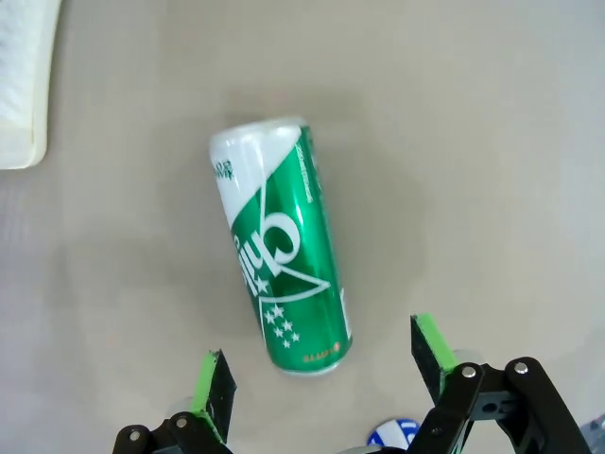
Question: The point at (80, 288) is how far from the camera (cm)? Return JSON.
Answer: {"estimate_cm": 18.8}

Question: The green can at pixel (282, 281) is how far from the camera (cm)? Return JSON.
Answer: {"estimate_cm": 16.3}

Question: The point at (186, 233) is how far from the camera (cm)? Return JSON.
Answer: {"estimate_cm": 19.1}

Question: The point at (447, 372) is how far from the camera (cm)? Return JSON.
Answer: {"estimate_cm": 8.9}

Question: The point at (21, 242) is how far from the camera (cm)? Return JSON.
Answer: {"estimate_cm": 17.3}

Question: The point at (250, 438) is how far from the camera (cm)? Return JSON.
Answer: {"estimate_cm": 24.1}

